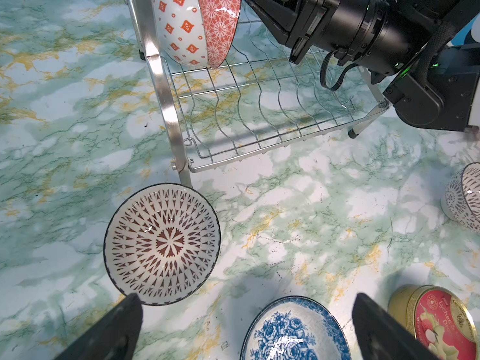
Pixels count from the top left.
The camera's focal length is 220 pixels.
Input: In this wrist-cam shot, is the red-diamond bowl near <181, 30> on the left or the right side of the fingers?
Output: For the red-diamond bowl near <181, 30>, it's left.
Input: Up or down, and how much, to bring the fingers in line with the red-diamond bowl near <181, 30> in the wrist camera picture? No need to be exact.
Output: That's 12 cm up, gripper frame.
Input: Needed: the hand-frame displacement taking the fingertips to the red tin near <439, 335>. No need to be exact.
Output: Approximately 25 cm to the right, 20 cm down and 10 cm forward.
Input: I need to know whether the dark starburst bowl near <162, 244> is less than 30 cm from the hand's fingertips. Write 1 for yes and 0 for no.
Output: 1
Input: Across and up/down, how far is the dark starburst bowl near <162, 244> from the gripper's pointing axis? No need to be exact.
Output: The sideways and vertical offset from the gripper's axis to the dark starburst bowl near <162, 244> is 10 cm to the left and 10 cm down.
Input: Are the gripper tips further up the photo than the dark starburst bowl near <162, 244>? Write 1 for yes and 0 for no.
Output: 0.
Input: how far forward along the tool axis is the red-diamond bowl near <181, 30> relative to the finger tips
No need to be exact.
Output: 22 cm.
